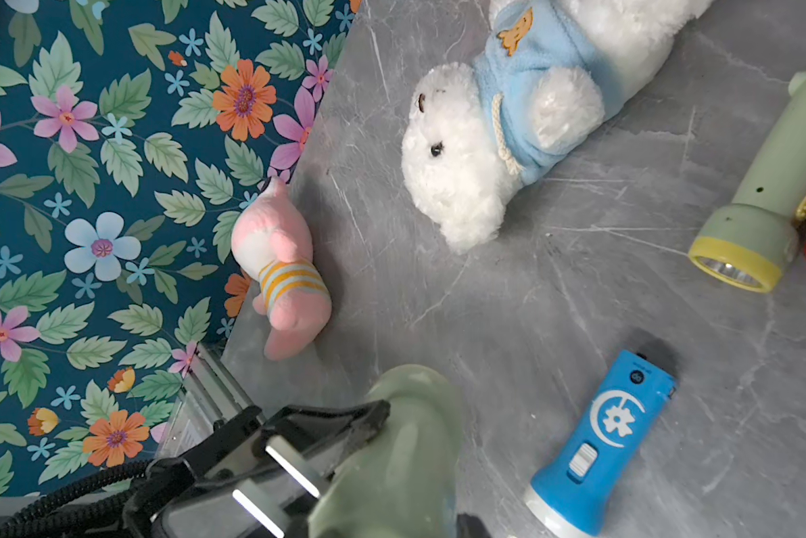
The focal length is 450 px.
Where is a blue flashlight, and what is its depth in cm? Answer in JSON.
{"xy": [566, 497], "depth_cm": 28.0}
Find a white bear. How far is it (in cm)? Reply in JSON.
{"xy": [579, 43], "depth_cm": 28.7}
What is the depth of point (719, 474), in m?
0.267
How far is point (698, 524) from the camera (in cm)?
26.9
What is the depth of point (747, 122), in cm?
29.8
